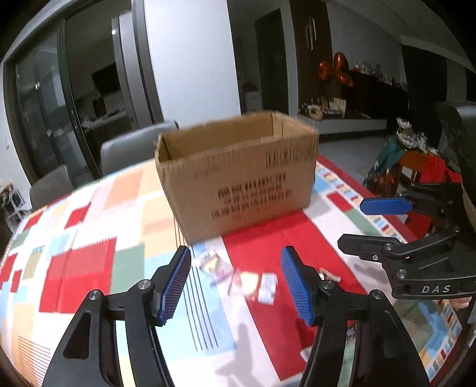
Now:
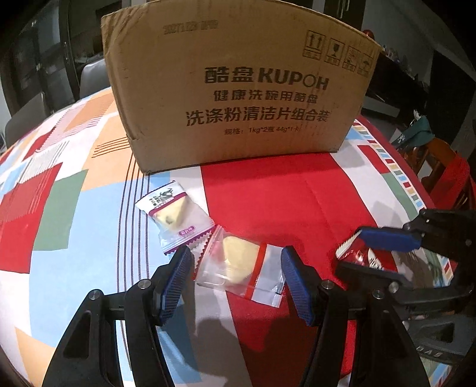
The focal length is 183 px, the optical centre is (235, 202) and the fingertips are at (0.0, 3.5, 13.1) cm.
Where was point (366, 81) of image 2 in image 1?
[313, 161]
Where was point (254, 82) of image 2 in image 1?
[243, 190]
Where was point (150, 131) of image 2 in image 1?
[192, 223]
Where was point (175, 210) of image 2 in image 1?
[212, 263]
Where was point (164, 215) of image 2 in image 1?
[207, 267]
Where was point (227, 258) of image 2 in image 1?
[243, 283]
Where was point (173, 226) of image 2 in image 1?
[213, 272]
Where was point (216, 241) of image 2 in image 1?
[237, 276]
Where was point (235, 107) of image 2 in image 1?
[236, 204]
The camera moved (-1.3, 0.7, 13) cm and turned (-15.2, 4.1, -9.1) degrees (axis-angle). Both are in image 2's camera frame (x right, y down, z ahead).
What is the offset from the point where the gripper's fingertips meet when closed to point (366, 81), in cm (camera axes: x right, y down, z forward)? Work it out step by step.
Match in image 1: (313, 161)
Lens distortion: too large to triangulate
Depth by eye ≈ 11.6 cm
Right of the camera ≈ 13.1 cm
Down from the camera ≈ -12.1 cm
Offset = (right, down, depth) - fingertips = (13.1, -12.1, 11.6) - (0.0, 3.5, 13.1) = (13.1, -15.6, -1.5) cm
If I closed now, would that point be between the fingertips? no
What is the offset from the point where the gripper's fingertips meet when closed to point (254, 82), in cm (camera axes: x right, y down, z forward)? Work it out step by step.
Match in image 1: (243, 190)
Lens distortion: too large to triangulate
Depth by eye ≈ 11.3 cm
Right of the camera ≈ 1.4 cm
Down from the camera ≈ -8.8 cm
Offset = (right, down, depth) - fingertips = (1.4, -8.8, 11.3) - (0.0, 3.5, 13.1) = (1.4, -12.3, -1.8) cm
If I closed now, would that point be between the fingertips? no
